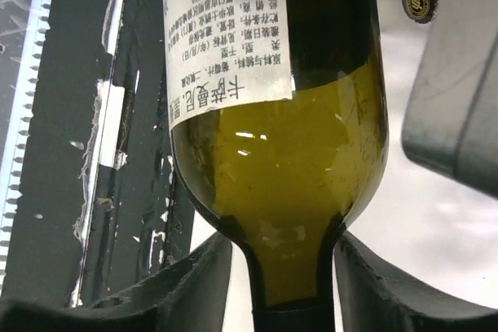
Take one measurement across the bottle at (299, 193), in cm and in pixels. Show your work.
True size ≈ 6.2 cm
Opposite edges: (191, 196), (374, 192)
Apparent size = sqrt((374 - 191)^2 + (196 - 192)^2) = 183 px
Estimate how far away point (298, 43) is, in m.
0.095
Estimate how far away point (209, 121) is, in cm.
10.0
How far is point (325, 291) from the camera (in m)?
0.115
